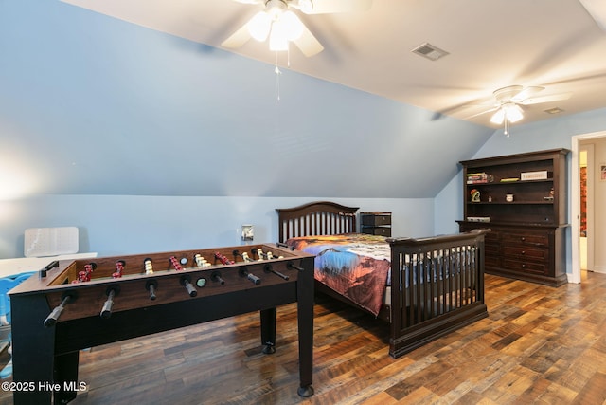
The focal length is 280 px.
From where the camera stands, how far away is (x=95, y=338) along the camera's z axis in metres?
1.30

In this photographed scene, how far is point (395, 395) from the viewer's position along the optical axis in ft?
5.86

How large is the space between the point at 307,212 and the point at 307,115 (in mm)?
1541

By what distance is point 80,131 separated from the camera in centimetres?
253

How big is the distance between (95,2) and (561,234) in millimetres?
5932

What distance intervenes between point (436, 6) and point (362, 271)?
208 centimetres

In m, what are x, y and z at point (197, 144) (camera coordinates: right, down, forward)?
(-1.13, -0.62, 3.03)

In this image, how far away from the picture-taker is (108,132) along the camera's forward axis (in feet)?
8.57

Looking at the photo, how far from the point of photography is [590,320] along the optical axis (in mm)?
2852

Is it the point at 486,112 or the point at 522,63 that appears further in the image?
the point at 486,112

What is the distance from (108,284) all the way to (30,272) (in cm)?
163

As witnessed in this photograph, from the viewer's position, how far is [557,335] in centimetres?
255

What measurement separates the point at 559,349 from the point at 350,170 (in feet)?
9.59

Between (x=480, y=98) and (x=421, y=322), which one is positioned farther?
(x=480, y=98)

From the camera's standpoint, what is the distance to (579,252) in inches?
165

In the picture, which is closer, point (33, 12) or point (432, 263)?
point (33, 12)

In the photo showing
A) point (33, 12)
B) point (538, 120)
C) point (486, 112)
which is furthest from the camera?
point (538, 120)

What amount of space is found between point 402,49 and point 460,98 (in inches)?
61.2

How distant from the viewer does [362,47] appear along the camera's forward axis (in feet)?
7.63

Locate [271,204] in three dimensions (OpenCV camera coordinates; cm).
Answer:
(-46, 3, 407)

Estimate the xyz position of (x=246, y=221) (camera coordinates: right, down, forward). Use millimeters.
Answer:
(-775, 260, 3889)

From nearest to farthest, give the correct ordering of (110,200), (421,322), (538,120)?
(421,322), (110,200), (538,120)

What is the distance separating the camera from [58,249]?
280 cm
